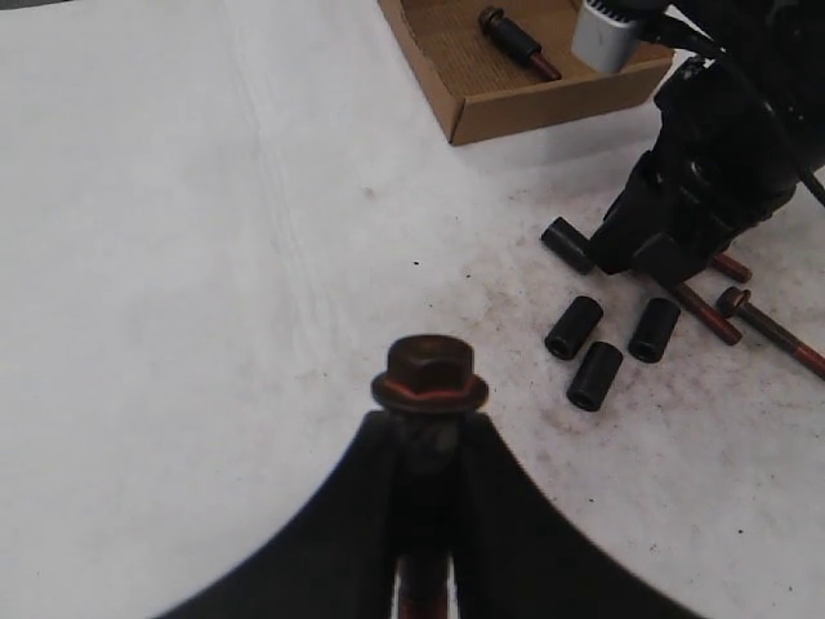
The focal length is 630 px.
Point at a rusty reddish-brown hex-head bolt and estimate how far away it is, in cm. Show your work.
Position in the image: (428, 377)
Edge pixels: (430, 335), (430, 413)
Size in pixels = 413 - 335 = 78 px
Physical size: about 1.3 cm
Distance = focal length * physical size / size in pixels = 630 * 1.3 / 78 = 10.5 cm
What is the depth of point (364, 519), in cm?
8.1
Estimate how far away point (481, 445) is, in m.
0.10
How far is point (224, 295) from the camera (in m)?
0.34
